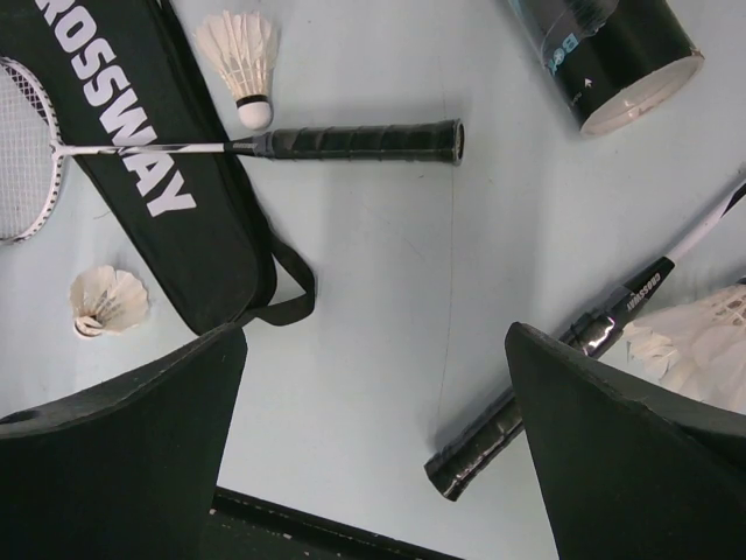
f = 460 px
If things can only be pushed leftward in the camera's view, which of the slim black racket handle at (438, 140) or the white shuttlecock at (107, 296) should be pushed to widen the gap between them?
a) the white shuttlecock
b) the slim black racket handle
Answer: a) the white shuttlecock
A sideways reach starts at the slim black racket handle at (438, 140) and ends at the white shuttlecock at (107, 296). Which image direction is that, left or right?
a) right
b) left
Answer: b) left
